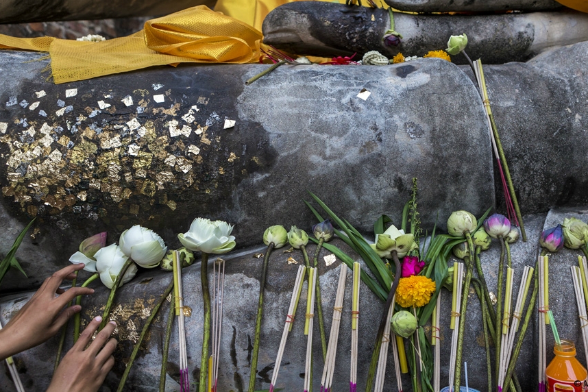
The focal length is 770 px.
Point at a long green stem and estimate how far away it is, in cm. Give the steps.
Position in the image: (499, 303)
Edges: (497, 375), (502, 237)
Apparent span = sqrt((502 - 497)**2 + (375 - 237)**2) = 138 px
True span ~ 23.7 cm
Distance = focal length * true span / apparent span = 770 * 23.7 / 138 = 132.2 cm
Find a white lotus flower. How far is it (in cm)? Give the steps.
Position in the image: (208, 236)
Edges: (178, 235), (234, 238)
Apparent span = sqrt((234 - 178)**2 + (238 - 235)**2) = 56 px
True span ~ 9.4 cm
Distance = focal length * true span / apparent span = 770 * 9.4 / 56 = 129.2 cm
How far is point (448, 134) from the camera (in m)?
1.453
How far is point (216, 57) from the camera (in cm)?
152.5
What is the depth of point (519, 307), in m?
1.320
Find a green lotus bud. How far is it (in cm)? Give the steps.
Position in the image: (393, 242)
Edges: (369, 245), (414, 240)
Apparent span = sqrt((414 - 369)**2 + (245 - 240)**2) = 45 px
True span ~ 7.7 cm
Distance = focal length * true span / apparent span = 770 * 7.7 / 45 = 131.8 cm
